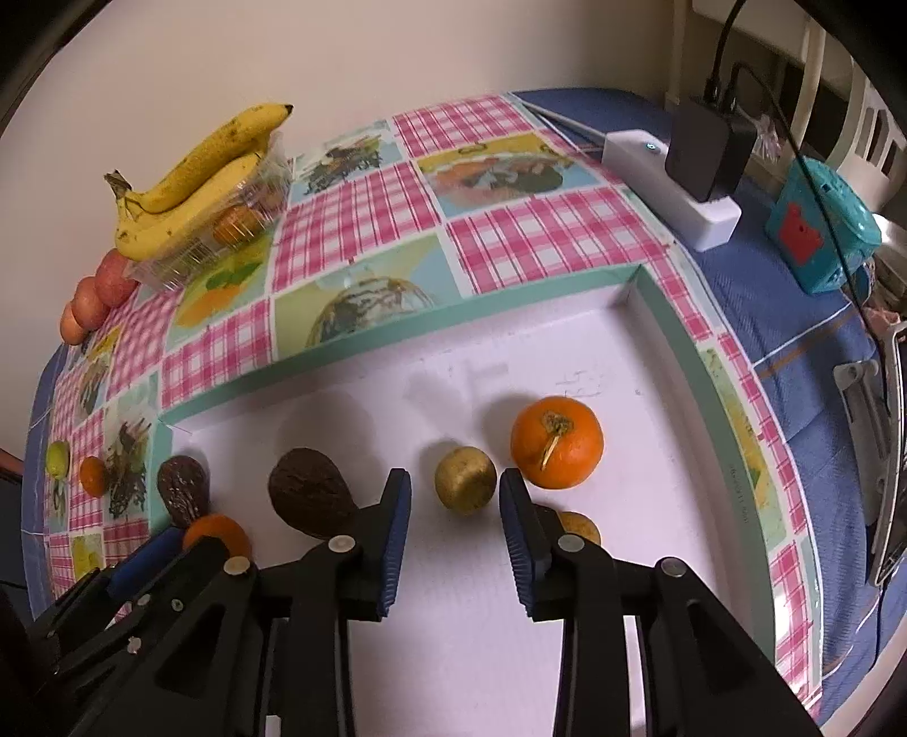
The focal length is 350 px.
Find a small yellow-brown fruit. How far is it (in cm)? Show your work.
Location: (463, 480)
Endpoints: (465, 446), (465, 515)
Size in pixels = 515 − 446 = 69 px
Physical size ≈ 2.7 cm
Depth = focal length × physical size / size in pixels = 350 × 2.7 / 69 = 13.7 cm
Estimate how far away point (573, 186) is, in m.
0.200
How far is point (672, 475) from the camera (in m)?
0.131
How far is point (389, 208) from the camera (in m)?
0.222
